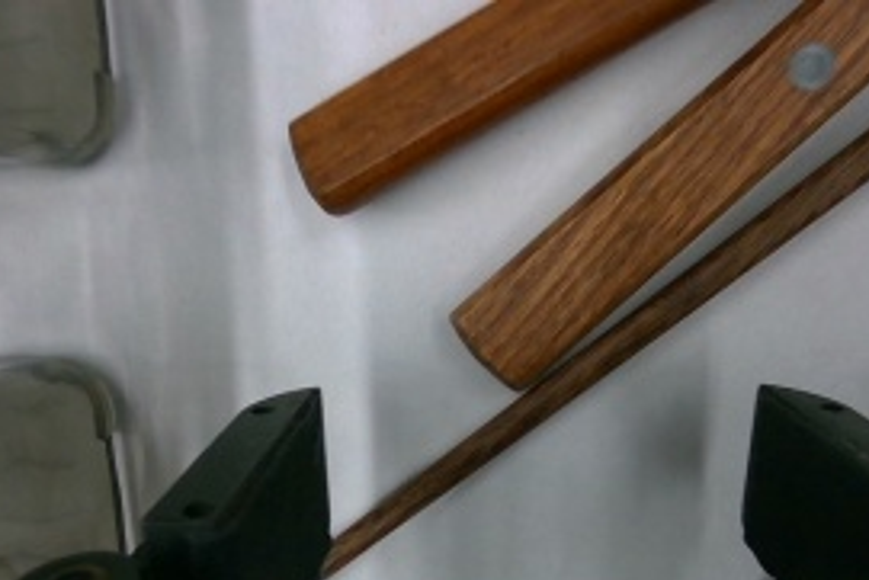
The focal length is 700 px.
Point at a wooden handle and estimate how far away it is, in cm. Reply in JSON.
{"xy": [601, 251], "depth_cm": 10.2}
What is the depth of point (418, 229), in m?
0.116
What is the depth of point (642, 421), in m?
0.118
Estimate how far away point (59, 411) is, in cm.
11.2
